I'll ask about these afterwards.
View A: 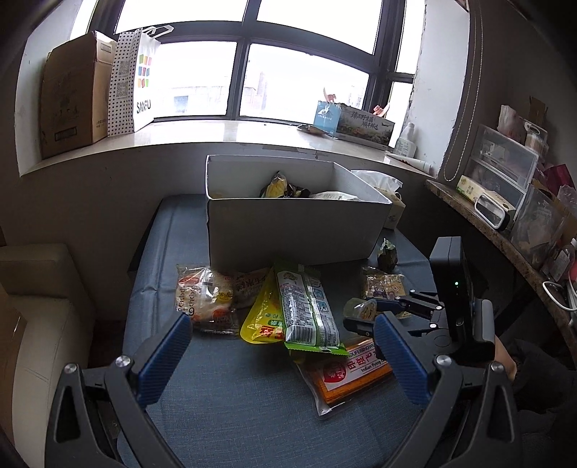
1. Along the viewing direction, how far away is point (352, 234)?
~13.7 inches.
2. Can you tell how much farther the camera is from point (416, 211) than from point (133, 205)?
~11.8 inches.
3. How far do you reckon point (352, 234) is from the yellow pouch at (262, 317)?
~7.8 inches.
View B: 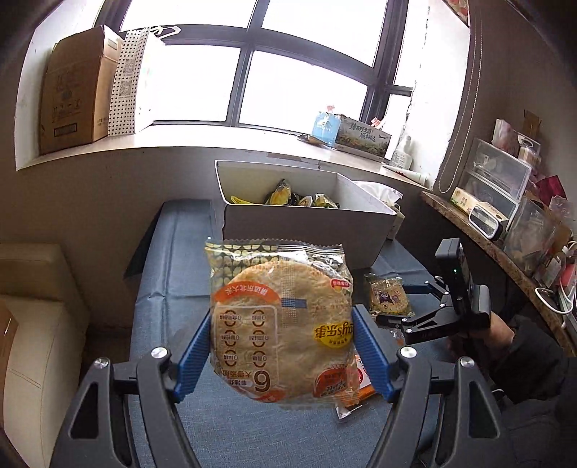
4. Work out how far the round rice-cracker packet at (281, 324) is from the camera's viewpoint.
~3.9 inches.
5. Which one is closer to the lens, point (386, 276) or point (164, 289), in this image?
Point (164, 289).
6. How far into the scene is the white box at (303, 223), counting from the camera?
~11.4 inches.
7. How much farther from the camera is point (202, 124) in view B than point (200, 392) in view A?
26.0 inches.
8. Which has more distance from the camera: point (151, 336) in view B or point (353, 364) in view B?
Point (151, 336) in view B.
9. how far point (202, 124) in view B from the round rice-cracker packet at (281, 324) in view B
~40.2 inches.
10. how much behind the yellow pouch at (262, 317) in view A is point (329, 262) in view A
~5.1 inches.
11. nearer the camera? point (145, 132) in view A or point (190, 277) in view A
Point (190, 277) in view A.
